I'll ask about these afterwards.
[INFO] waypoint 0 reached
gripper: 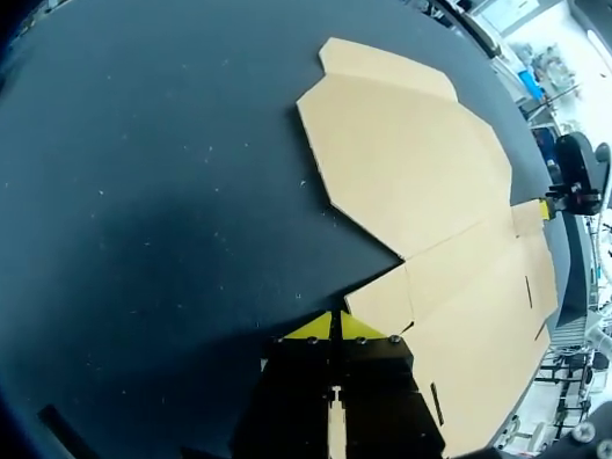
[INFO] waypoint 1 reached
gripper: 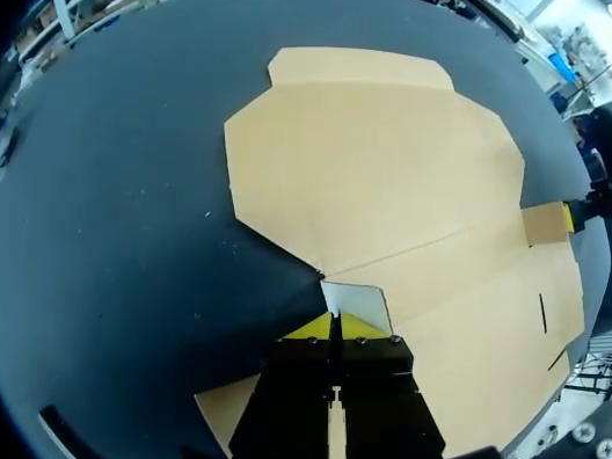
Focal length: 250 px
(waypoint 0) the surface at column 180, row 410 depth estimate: 0.08 m
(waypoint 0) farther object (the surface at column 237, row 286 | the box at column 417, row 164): the box at column 417, row 164
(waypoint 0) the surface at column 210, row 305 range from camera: 0.09 m
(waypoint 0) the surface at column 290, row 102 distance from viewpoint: 0.13 m
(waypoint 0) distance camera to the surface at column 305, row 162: 0.13 m
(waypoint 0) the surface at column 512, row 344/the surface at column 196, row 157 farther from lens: the surface at column 512, row 344
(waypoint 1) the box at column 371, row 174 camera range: 0.15 m
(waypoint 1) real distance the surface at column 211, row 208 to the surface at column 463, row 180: 0.18 m
